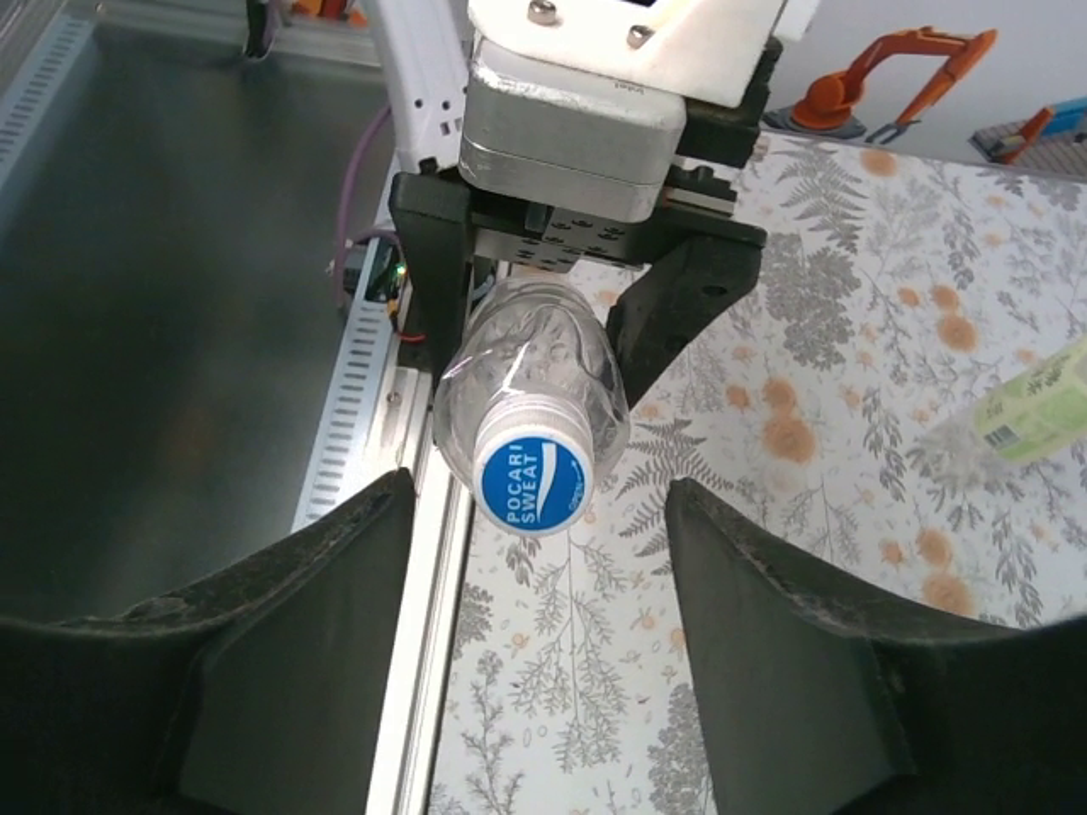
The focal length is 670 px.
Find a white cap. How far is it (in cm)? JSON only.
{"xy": [534, 440], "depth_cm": 15.5}
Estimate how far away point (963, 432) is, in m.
0.53
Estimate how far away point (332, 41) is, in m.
0.72
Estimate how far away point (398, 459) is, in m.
0.53
